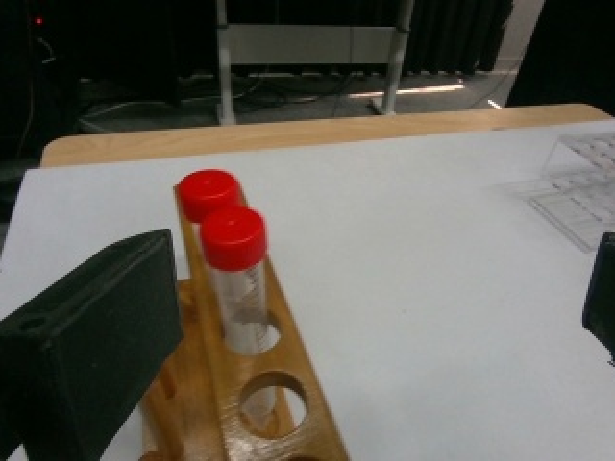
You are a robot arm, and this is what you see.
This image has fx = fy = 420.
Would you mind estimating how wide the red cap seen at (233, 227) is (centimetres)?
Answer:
~1.9 centimetres
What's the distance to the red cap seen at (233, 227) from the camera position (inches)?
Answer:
~5.1 inches
